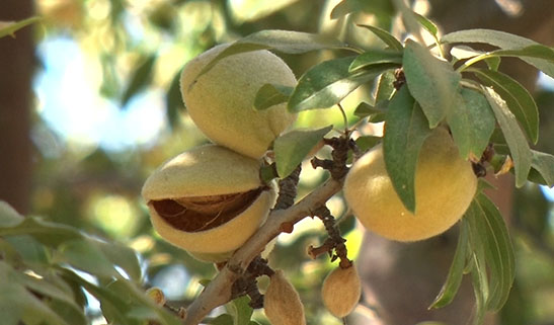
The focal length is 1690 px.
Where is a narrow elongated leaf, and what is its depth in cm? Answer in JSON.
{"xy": [277, 44], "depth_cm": 52.9}
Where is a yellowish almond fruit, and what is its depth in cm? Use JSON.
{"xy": [208, 200], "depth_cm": 55.7}
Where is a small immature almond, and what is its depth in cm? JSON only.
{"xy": [341, 291], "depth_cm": 54.5}
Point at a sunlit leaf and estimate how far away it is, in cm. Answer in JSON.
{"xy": [404, 144], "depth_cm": 49.4}
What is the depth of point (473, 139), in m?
0.50
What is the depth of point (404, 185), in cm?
48.7
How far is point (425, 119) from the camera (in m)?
0.50
